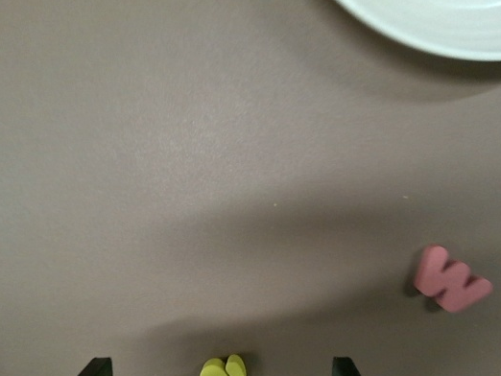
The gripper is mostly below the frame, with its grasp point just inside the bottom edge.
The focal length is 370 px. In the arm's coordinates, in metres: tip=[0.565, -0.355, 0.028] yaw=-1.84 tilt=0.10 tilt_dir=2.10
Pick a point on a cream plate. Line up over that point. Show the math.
Cream plate: pixel (465, 24)
Where the gripper would land: (232, 329)
Gap right in the picture ≈ 0.108 m
Gap up in the picture ≈ 0.148 m
Picture right, in the arm's axes = (cos(yaw), sin(yaw)) = (cos(-1.84), sin(-1.84)) = (-0.266, -0.964)
Picture up, in the arm's axes = (-sin(yaw), cos(yaw)) = (0.964, -0.266)
Move = gap right * picture right + gap up * picture up = 0.108 * (-0.266, -0.964) + 0.148 * (0.964, -0.266) = (0.114, -0.143) m
Target = tip + move = (0.565, -0.355) + (0.114, -0.143) = (0.679, -0.498) m
Distance to move = sqrt(0.114^2 + (-0.143)^2) = 0.183 m
Already lined up (within 0.02 m)? 0.183 >= 0.02, so no
